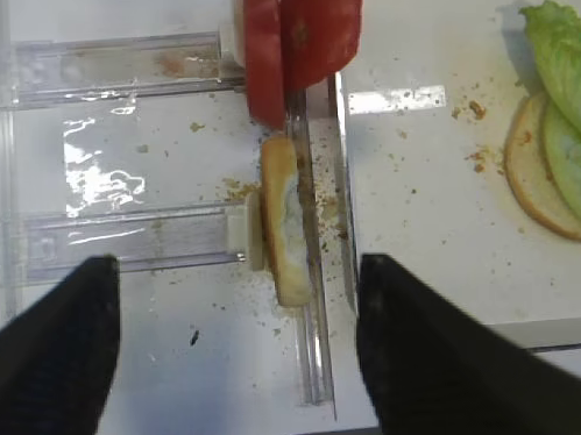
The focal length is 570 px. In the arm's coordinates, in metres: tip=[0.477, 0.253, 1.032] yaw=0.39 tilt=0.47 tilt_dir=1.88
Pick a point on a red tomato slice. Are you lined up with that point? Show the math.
Red tomato slice: at (320, 4)
Where the gripper would land: (220, 245)
Error right in the picture ≈ 0.048 m
Error up in the picture ≈ 0.120 m
Picture right, in the arm's axes = (cos(yaw), sin(yaw)) = (cos(0.39), sin(0.39)) = (0.925, 0.380)
Picture up, in the arm's axes = (-sin(yaw), cos(yaw)) = (-0.380, 0.925)
Move = error right * picture right + error up * picture up = 0.048 * (0.925, 0.380) + 0.120 * (-0.380, 0.925) = (-0.001, 0.129) m
Target = tip + move = (0.477, 0.253) + (-0.001, 0.129) = (0.476, 0.382) m
Length of the move = sqrt((-0.001)^2 + 0.129^2) = 0.129 m
Lined up (within 0.02 m)? 0.129 >= 0.02, so no
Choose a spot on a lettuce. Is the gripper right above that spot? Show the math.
Lettuce: at (572, 63)
Where the gripper would land: (220, 245)
Error right in the picture ≈ 0.184 m
Error up in the picture ≈ 0.096 m
Picture right, in the arm's axes = (cos(yaw), sin(yaw)) = (cos(0.39), sin(0.39)) = (0.925, 0.380)
Picture up, in the arm's axes = (-sin(yaw), cos(yaw)) = (-0.380, 0.925)
Move = error right * picture right + error up * picture up = 0.184 * (0.925, 0.380) + 0.096 * (-0.380, 0.925) = (0.134, 0.159) m
Target = tip + move = (0.477, 0.253) + (0.134, 0.159) = (0.611, 0.412) m
Length of the move = sqrt(0.134^2 + 0.159^2) = 0.208 m
Lined up (within 0.02 m)? 0.208 >= 0.02, so no
